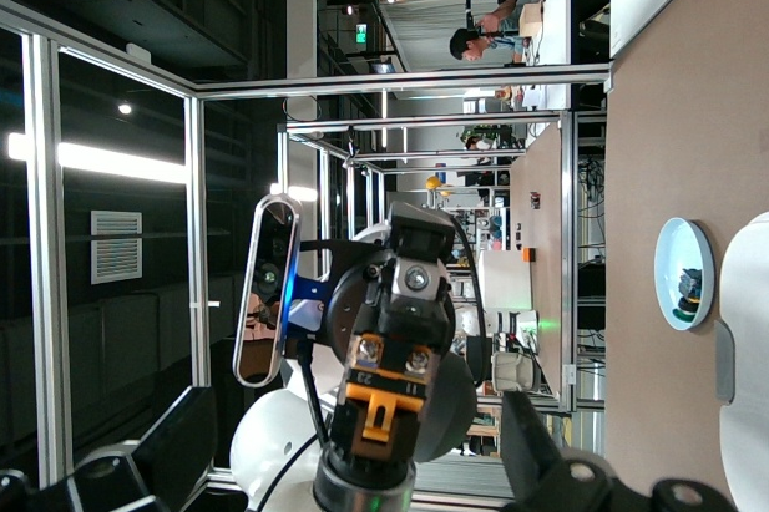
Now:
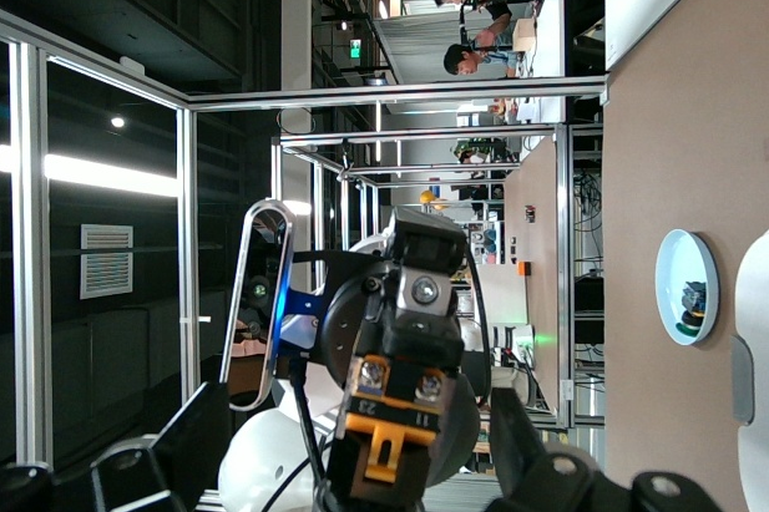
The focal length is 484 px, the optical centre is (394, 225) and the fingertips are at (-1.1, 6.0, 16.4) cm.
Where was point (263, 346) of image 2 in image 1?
[271, 331]
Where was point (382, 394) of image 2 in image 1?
[377, 367]
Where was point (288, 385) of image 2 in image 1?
[296, 364]
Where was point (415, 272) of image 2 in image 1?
[408, 261]
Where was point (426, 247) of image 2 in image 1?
[419, 239]
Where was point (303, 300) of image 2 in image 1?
[310, 286]
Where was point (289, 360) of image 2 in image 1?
[297, 341]
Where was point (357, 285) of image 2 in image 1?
[359, 273]
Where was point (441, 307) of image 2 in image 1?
[431, 292]
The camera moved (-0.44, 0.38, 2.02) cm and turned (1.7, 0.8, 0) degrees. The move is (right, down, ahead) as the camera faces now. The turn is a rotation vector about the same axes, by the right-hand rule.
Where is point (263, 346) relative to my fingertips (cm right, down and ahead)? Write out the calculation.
Same point in image 1: (271, 331)
Lens distortion: small
Without the rotation = (271, 331) rotated by (-1.7, -0.8, 0) degrees = (263, 347)
Parallax in y = 347 - 346 = 1 px, too small to triangulate
Depth by eye ≈ 28.3 cm
Right of the camera = (x - centre x) × depth / focal length = (263 - 394) × 28.3 / 484 = -7.7 cm
Down from the camera = (y - centre y) × depth / focal length = (346 - 225) × 28.3 / 484 = 7.1 cm
From the fingertips = (right, down, depth) - fingertips = (-7.7, 7.1, 28.3) - (-1.1, 6.0, 16.4) = (-6.6, 1.1, 11.9) cm
Between the fingers? no
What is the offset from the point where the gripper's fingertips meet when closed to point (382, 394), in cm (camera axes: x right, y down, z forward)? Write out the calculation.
Same point in image 1: (377, 367)
Lens distortion: small
Without the rotation = (377, 367) rotated by (-1.7, -0.8, 0) degrees = (370, 383)
Parallax in x = 370 - 382 = -12 px
Pixels from centre = 370 - 394 = -24 px
Depth = (focal length × move right - pixels from centre × move ahead) / parallax = (484 × (-0.44) - (-24) × 2.02) / (-12) = (-212.96 - (-48.48)) / (-12) = -164.48 / (-12) = 13.7 cm
Right of the camera = (x - centre x) × depth / focal length = (382 - 394) × 13.7 / 484 = -0.3 cm
Down from the camera = (y - centre y) × depth / focal length = (394 - 225) × 13.7 / 484 = 4.8 cm
From the fingertips = (right, down, depth) - fingertips = (-0.3, 4.8, 13.7) - (-1.1, 6.0, 16.4) = (0.8, -1.2, -2.7) cm
Between the fingers? maybe
